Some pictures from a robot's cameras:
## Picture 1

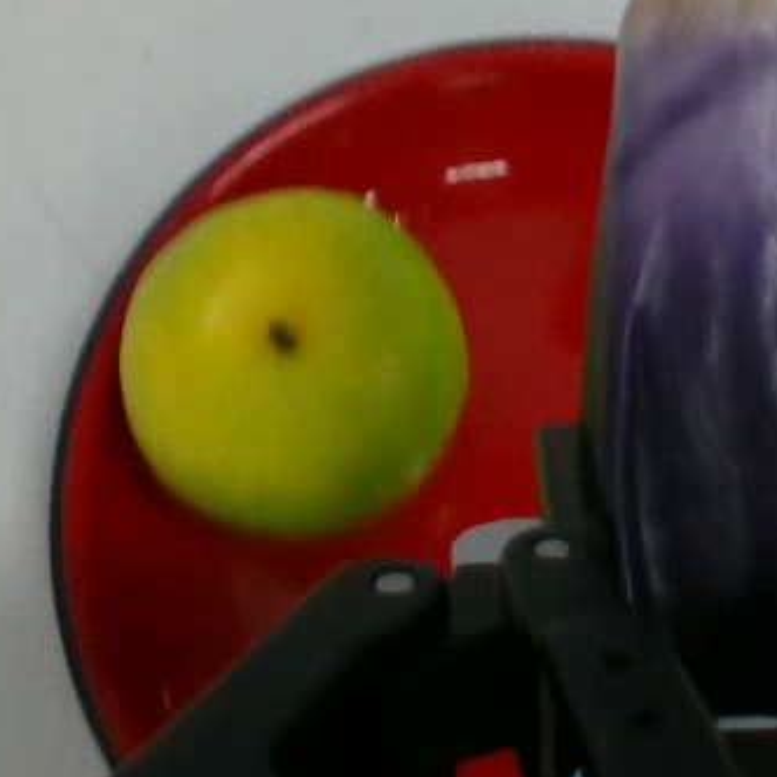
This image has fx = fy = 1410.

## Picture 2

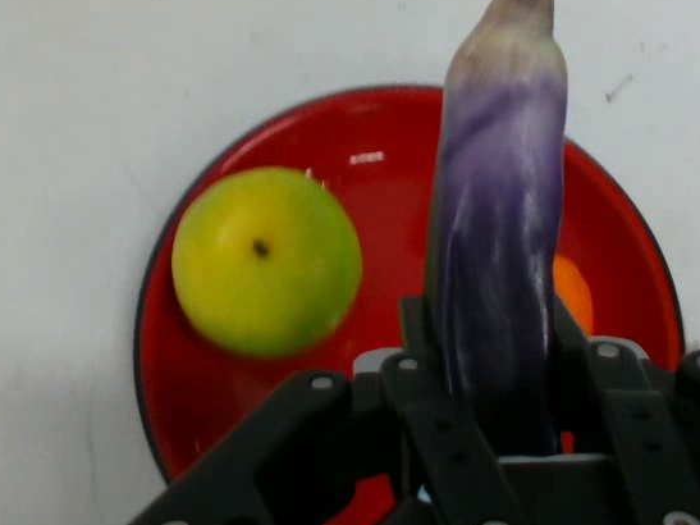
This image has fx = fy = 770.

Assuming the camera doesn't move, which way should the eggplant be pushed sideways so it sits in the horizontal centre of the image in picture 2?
Left
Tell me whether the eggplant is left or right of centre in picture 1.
Right
